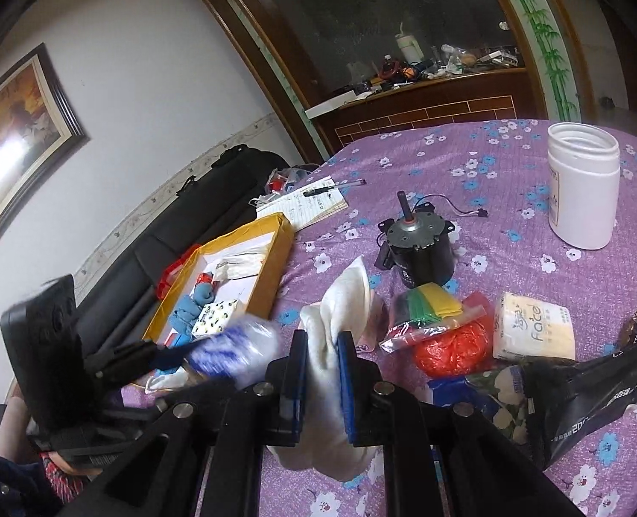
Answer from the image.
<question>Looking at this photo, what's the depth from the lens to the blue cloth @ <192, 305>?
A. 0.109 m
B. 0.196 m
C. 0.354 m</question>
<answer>C</answer>
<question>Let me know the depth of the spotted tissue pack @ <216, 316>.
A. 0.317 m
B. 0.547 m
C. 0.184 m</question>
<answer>A</answer>
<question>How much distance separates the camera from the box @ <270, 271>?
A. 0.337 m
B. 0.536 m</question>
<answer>A</answer>
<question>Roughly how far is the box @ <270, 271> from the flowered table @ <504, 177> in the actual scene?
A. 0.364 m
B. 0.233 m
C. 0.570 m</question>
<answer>A</answer>
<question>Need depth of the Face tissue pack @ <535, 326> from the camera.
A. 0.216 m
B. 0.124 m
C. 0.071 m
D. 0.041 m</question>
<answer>B</answer>
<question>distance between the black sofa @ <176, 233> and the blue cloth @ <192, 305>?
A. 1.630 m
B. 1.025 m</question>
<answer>B</answer>
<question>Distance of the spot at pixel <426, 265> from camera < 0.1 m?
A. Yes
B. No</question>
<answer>B</answer>
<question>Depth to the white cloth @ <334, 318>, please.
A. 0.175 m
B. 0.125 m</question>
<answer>B</answer>
